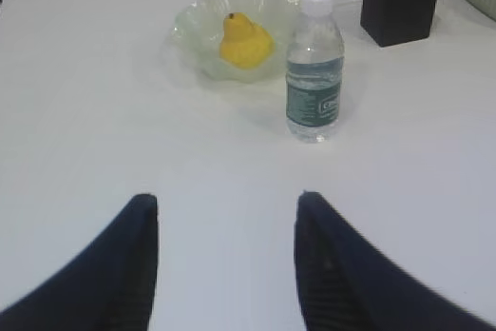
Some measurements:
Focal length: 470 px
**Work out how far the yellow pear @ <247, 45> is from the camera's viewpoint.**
61.8 cm

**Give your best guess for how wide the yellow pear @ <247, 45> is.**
6.9 cm

